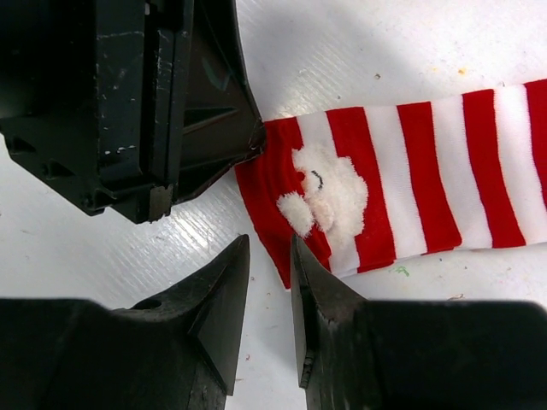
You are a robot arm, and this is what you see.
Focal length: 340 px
30 centimetres — is the striped sock at x=410, y=179 closer than that to the camera?
a. No
b. Yes
b
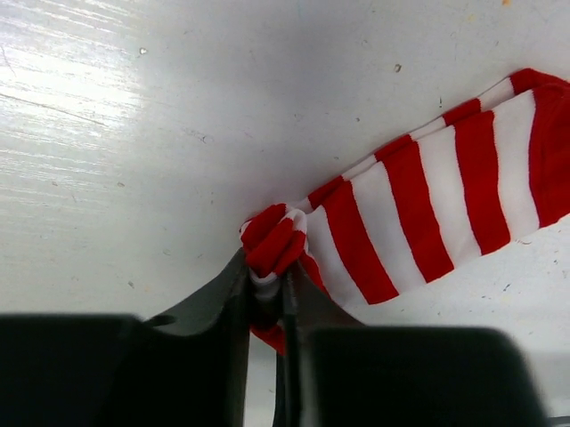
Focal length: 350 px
24 centimetres — is the striped sock at x=419, y=205 closer than that to the camera?
a. Yes
b. No
a
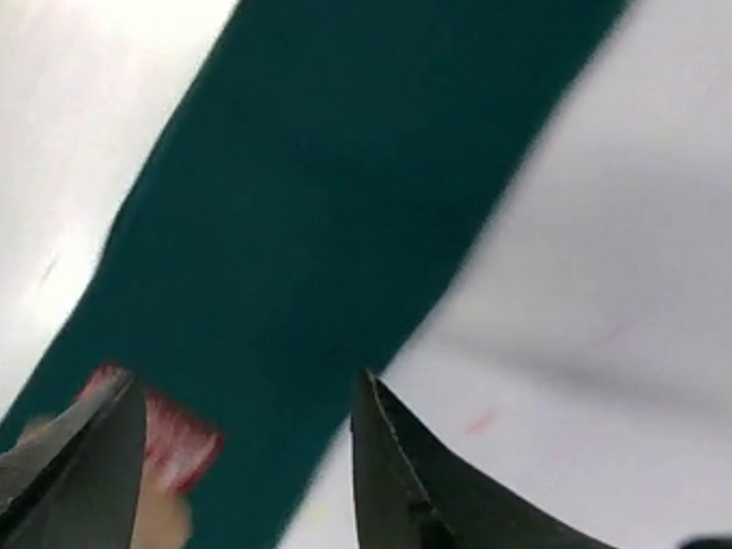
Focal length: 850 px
5 centimetres — is the spot at x=95, y=483 closer than that to the camera?
a. Yes
b. No
b
